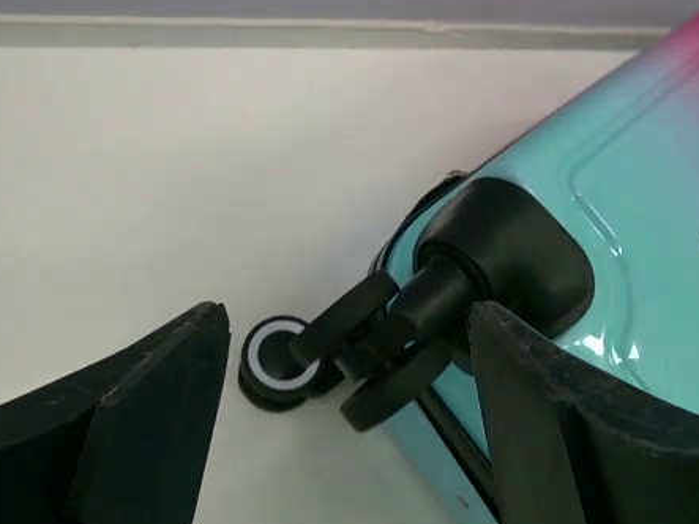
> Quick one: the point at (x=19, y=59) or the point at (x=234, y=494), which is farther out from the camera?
point at (x=19, y=59)
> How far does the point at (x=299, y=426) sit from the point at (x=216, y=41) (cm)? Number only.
33.1
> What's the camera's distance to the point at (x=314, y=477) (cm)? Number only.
42.4
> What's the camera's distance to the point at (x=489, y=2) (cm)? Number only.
59.3
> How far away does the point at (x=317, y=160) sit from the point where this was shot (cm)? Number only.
51.4
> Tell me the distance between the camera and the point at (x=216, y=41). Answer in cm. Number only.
53.3
